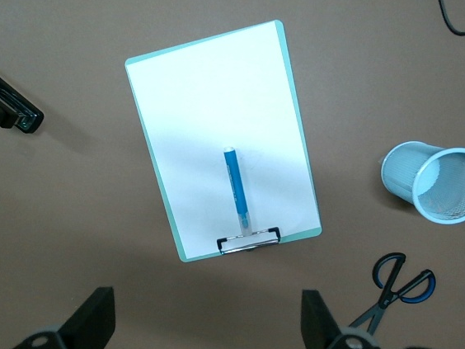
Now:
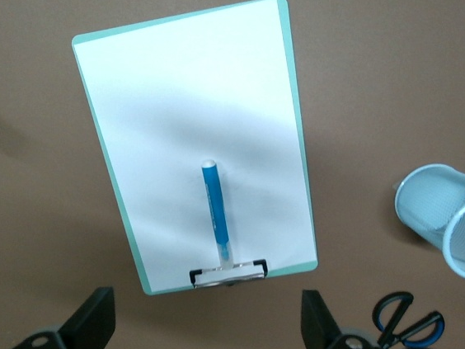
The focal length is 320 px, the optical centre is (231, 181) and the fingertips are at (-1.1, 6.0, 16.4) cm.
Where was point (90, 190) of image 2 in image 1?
[137, 176]
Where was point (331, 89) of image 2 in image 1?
[321, 87]
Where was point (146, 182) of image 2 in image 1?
[180, 167]
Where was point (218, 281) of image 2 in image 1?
[240, 247]
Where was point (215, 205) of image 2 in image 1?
[235, 182]
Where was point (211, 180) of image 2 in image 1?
[231, 162]
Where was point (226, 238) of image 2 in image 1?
[245, 208]
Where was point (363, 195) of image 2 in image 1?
[354, 169]
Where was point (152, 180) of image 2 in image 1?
[185, 165]
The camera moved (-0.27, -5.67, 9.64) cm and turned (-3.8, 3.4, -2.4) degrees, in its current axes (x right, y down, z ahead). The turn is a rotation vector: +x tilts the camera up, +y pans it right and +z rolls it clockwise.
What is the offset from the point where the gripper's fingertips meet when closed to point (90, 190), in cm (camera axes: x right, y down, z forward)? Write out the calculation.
Same point in image 1: (137, 176)
Lens distortion: small
With the camera's turn undone = (137, 176) rotated by (3.8, -3.4, 2.4) degrees = (116, 150)
Parallax in y = 150 − 190 = -40 px
Pixels from centre = 150 − 181 = -31 px
Depth = (focal length × move down − pixels from centre × move ahead) / parallax = (320 × (-5.67) − (-31) × 9.64) / (-40) = (-1814.4 − (-298.84)) / (-40) = -1515.56 / (-40) = 37.9 cm
Right of the camera ≈ -16.8 cm
Down from the camera ≈ 1.0 cm
Offset = (right, down, depth) − fingertips = (-16.8, 1.0, 37.9) − (-1.1, 6.0, 16.4) = (-15.7, -5.0, 21.5) cm
Is that point where the fingertips would close? no
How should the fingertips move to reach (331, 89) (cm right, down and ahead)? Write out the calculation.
Same point in image 1: (321, 87)
Lens distortion: small
With the camera's turn undone = (321, 87) rotated by (3.8, -3.4, 2.4) degrees = (307, 69)
Parallax in x = 307 − 331 = -24 px
Pixels from centre = 307 − 231 = 76 px
Depth = (focal length × move right − pixels from centre × move ahead) / parallax = (320 × (-0.27) − 76 × 9.64) / (-24) = (-86.4 − 732.64) / (-24) = -819.04 / (-24) = 34.1 cm
Right of the camera = (x − centre x) × depth / focal length = (331 − 231) × 34.1 / 320 = 10.7 cm
Down from the camera = (y − centre y) × depth / focal length = (89 − 181) × 34.1 / 320 = -9.8 cm
Offset = (right, down, depth) − fingertips = (10.7, -9.8, 34.1) − (-1.1, 6.0, 16.4) = (11.8, -15.8, 17.7) cm
Is that point where the fingertips would close? no
